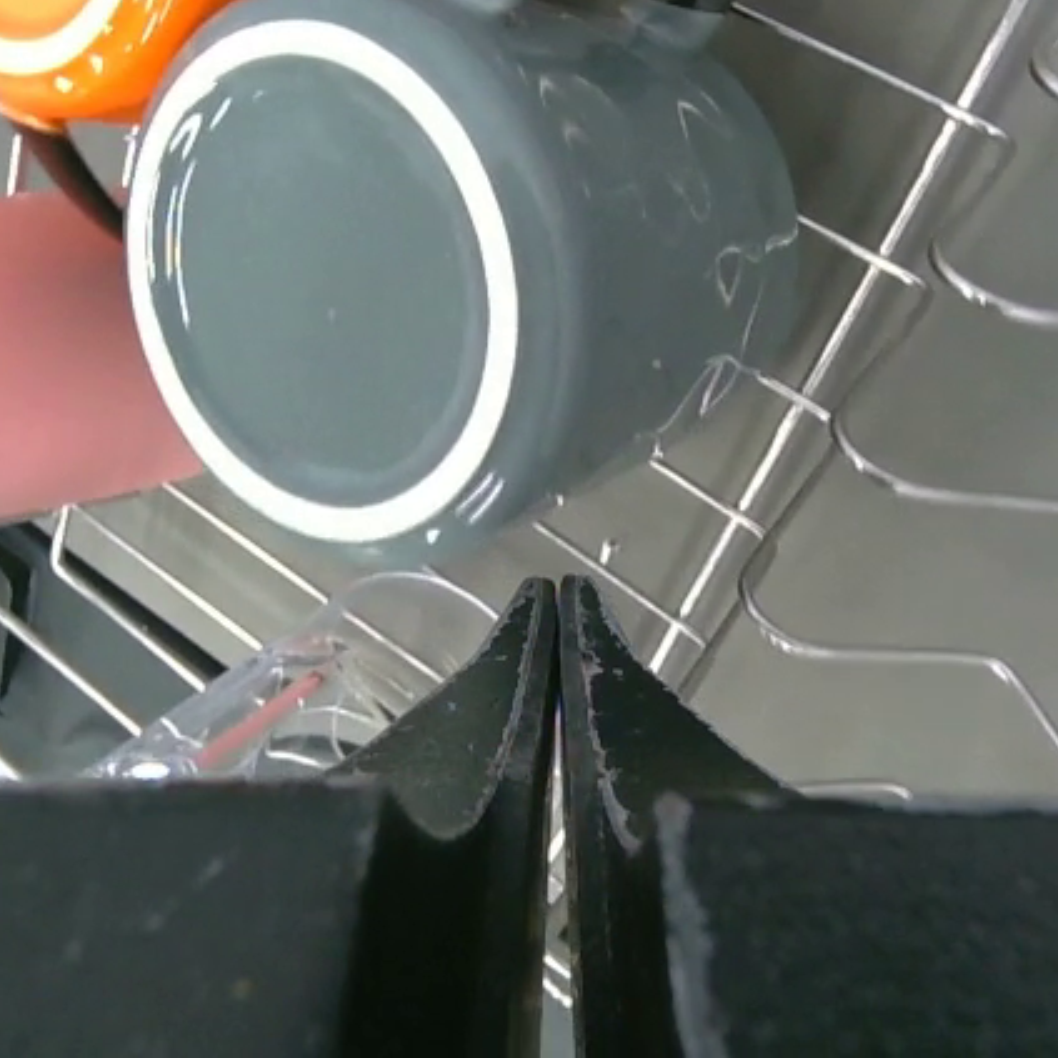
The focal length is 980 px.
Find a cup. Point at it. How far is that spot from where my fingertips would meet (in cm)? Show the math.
Where the fingertips would meet: pixel (558, 599), depth: about 14.9 cm
Cup: pixel (458, 231), depth: about 12.0 cm
Ahead = object depth - fingertip depth = 12.0 - 14.9 = -2.9 cm
Right of the fingertips: about -1.1 cm
Down from the fingertips: about -4.9 cm
Distance = sqrt(ahead^2 + right^2 + down^2) = sqrt((-2.9)^2 + (-1.1)^2 + (-4.9)^2) = 5.8 cm
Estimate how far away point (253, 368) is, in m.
0.144
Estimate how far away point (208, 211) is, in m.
0.139
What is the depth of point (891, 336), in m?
0.213
